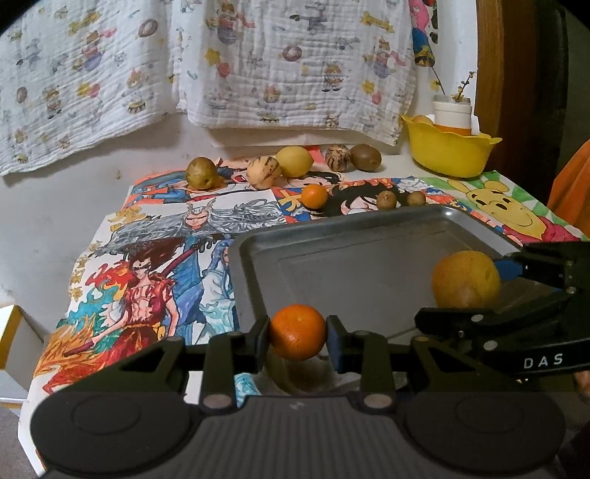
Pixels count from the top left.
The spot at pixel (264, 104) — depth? Looks like 43.1 cm.
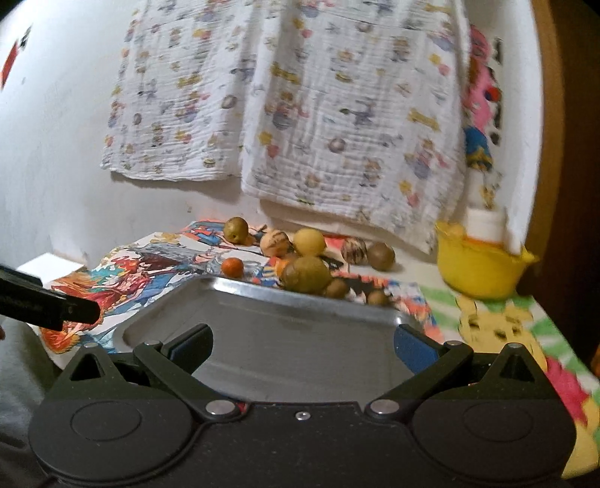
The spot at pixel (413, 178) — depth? Looks like 52.1 cm.
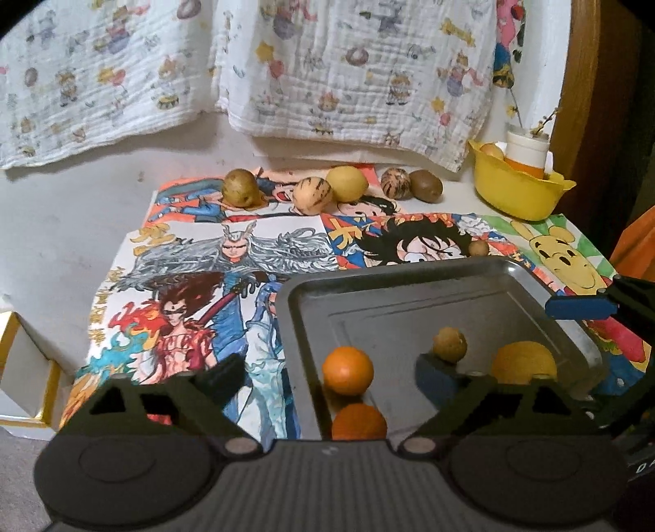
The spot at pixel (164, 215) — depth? Looks like 36.5 cm.
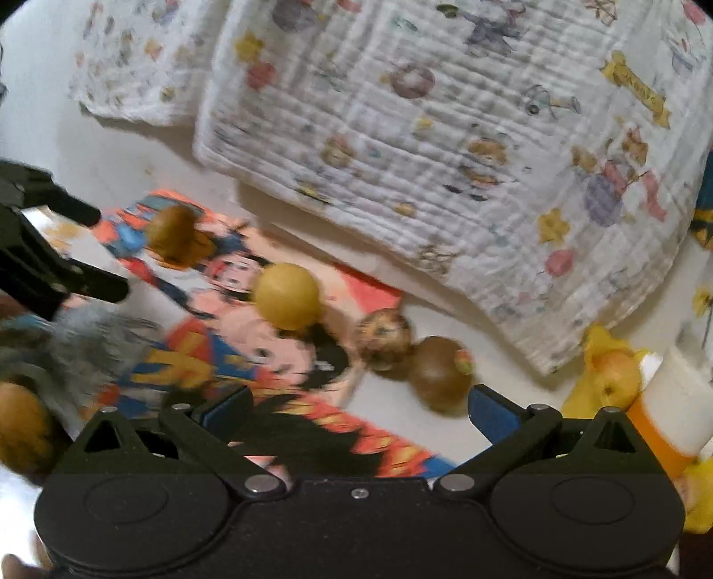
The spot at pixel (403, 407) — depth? Looks like 25.4 cm.
